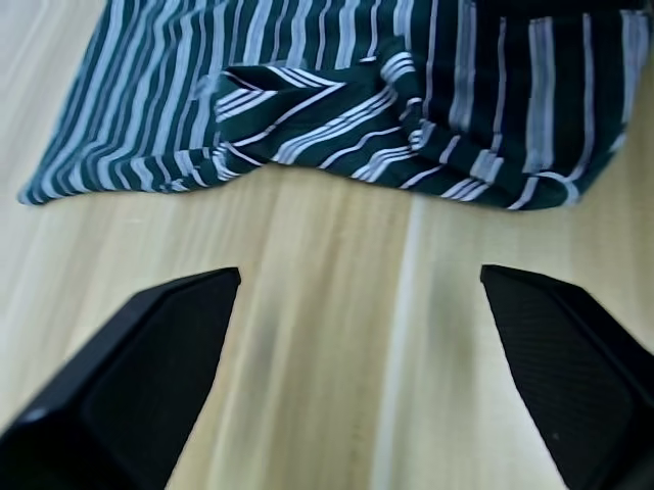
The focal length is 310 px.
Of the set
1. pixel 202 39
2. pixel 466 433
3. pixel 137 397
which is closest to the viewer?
pixel 137 397

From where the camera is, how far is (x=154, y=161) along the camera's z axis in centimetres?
22.9

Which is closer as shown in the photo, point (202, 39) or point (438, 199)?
point (438, 199)

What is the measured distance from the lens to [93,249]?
0.23 m

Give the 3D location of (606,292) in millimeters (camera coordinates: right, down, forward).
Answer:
(116, 13, 132)

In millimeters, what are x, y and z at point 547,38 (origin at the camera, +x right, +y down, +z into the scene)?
(104, -109, 150)

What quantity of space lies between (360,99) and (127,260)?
191mm

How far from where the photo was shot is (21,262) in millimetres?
254

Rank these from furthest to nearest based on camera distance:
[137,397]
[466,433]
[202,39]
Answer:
[202,39] → [466,433] → [137,397]

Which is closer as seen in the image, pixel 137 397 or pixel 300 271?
pixel 137 397

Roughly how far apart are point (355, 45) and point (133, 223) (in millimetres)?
194

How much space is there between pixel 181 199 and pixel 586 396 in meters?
0.23

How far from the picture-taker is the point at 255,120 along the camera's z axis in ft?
0.63

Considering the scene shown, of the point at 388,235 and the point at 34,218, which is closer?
the point at 388,235

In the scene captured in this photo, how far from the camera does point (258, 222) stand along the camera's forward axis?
0.19 m

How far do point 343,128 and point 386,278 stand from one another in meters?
0.09

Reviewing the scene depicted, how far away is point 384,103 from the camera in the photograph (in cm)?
17.4

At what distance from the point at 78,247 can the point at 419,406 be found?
266mm

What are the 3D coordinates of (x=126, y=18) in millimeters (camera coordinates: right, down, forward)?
(-196, -228, 287)

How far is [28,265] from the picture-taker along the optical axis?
251 mm

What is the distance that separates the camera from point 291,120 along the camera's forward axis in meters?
0.19

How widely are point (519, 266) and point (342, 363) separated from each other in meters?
0.10

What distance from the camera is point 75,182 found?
0.25 m
